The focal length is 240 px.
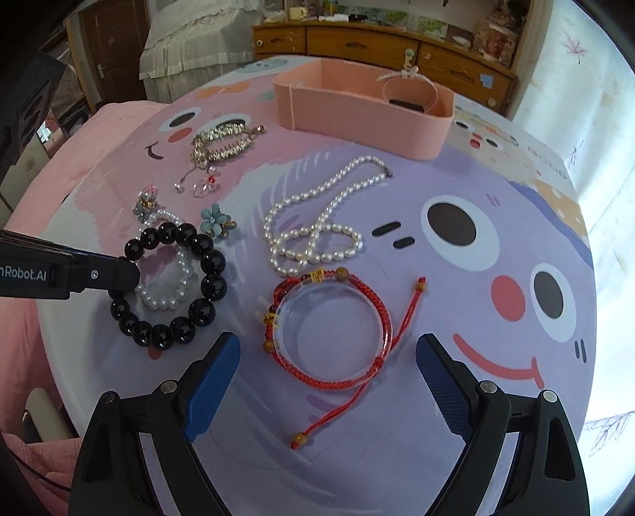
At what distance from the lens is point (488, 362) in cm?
11.2

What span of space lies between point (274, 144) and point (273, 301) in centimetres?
15.1

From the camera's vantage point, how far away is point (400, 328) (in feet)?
0.397

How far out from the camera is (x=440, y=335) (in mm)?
121

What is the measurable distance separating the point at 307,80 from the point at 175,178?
19.6 centimetres

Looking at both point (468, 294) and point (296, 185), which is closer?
point (468, 294)

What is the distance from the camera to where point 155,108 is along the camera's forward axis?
0.588 meters

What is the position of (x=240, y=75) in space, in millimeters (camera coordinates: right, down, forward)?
(-170, -383, 333)

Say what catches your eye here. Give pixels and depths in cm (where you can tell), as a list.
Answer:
- watch (409,93): 22.9 cm
- red cord bracelet (330,337)
- pink box (357,119): 17.7 cm
- pearl necklace (316,226)
- wooden dresser (377,44)

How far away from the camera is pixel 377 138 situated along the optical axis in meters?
0.187

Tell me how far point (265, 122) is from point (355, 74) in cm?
13.7

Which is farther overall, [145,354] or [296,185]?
[296,185]

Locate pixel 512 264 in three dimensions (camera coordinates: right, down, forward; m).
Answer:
(0.137, -0.006, 0.143)

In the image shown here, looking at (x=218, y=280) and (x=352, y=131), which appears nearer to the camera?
(x=218, y=280)

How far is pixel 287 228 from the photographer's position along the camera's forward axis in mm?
153

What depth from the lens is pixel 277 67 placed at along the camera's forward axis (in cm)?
34.5

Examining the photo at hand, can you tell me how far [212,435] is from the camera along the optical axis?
0.095 meters

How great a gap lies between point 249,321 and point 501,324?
0.151 meters
